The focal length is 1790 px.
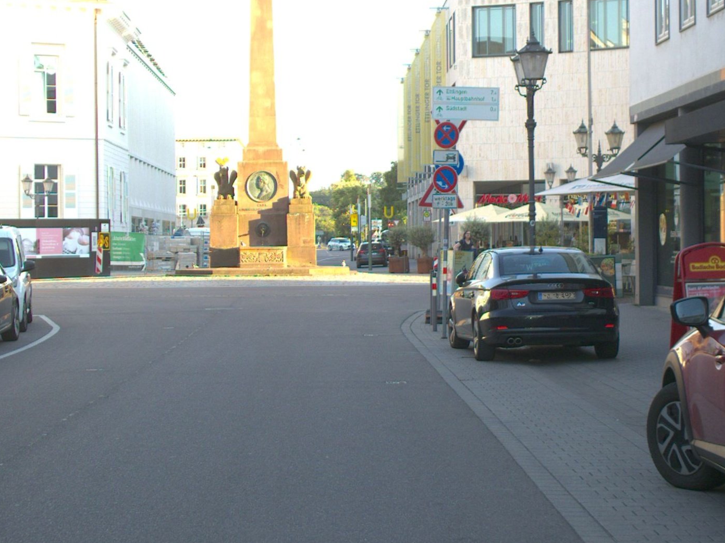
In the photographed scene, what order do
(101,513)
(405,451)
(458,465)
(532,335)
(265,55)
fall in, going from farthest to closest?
(265,55) → (532,335) → (405,451) → (458,465) → (101,513)

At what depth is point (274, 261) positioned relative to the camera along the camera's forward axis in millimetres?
60239

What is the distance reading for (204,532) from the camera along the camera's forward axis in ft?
30.4

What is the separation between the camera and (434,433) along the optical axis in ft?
45.3

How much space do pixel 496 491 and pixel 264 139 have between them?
167 feet

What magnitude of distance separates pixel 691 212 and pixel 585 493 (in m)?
27.2

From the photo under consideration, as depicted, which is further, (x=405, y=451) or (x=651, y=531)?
(x=405, y=451)

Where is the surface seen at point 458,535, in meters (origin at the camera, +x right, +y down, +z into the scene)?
(0.50, 1.36, 9.24)

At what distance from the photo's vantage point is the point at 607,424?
48.4 ft

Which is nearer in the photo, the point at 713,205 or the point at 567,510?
the point at 567,510

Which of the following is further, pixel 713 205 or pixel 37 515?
pixel 713 205

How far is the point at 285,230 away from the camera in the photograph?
200ft

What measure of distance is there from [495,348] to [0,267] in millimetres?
7732

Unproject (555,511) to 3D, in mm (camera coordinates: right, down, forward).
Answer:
(1104, 1365, 10253)

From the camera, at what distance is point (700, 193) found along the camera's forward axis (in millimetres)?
33385

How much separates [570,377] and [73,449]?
8702 mm

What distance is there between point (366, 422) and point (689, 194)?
24.2 meters

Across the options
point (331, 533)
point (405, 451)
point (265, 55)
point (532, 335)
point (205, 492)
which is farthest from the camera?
point (265, 55)

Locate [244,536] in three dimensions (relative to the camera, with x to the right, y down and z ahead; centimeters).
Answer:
(-60, 134, 908)

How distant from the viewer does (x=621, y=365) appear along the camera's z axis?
21497mm

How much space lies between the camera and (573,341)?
2134 cm

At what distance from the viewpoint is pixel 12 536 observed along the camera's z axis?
904 centimetres

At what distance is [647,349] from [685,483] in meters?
13.5
